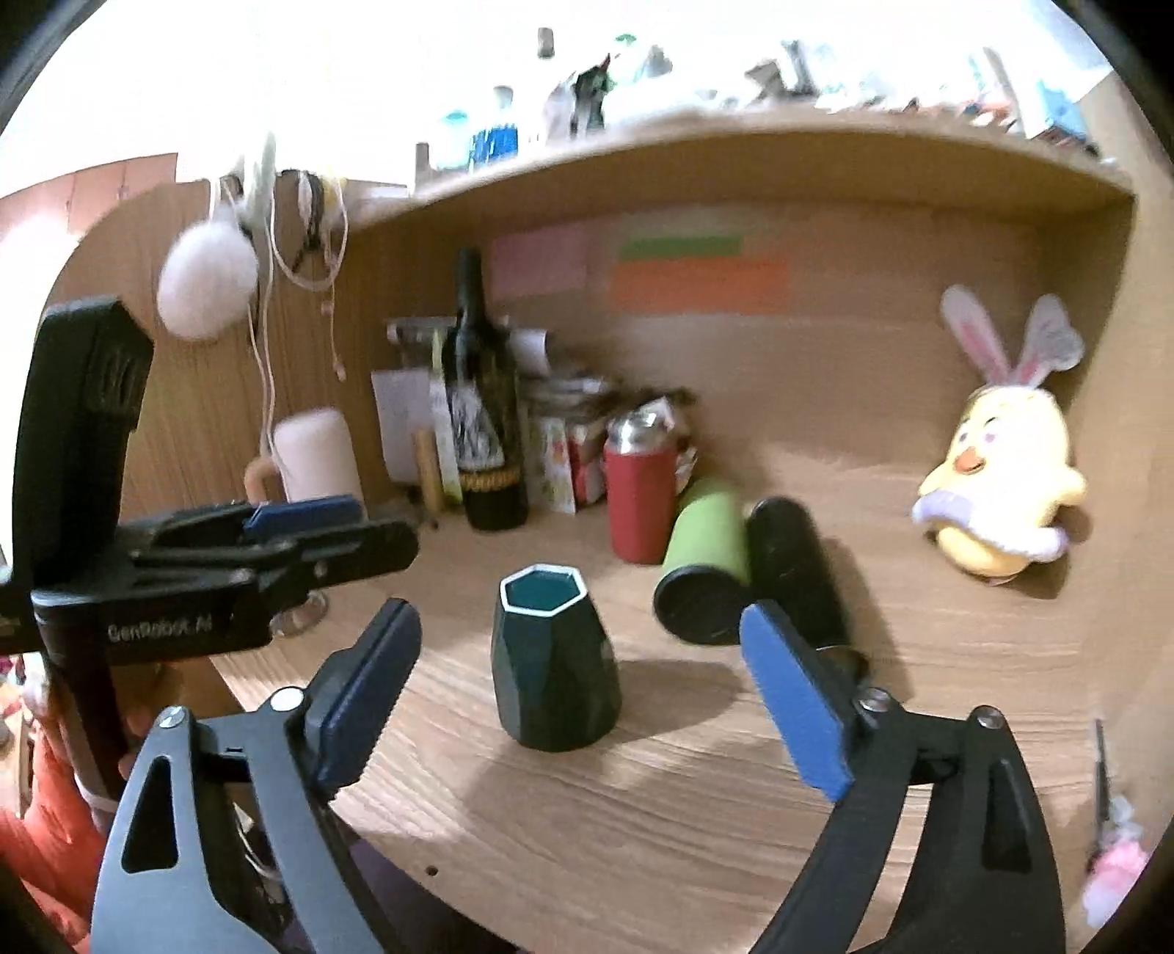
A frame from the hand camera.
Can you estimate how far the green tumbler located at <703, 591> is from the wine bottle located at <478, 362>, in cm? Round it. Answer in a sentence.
The Euclidean distance from the wine bottle located at <478, 362> to the green tumbler located at <703, 591> measures 29 centimeters.
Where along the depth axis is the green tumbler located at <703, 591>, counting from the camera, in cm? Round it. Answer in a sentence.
The green tumbler located at <703, 591> lies at roughly 28 centimeters from the camera.
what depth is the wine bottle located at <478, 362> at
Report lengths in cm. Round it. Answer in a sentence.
The wine bottle located at <478, 362> appears at a camera distance of 42 centimeters.
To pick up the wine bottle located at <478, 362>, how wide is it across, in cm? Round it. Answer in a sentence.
The wine bottle located at <478, 362> is approximately 7 centimeters in width.
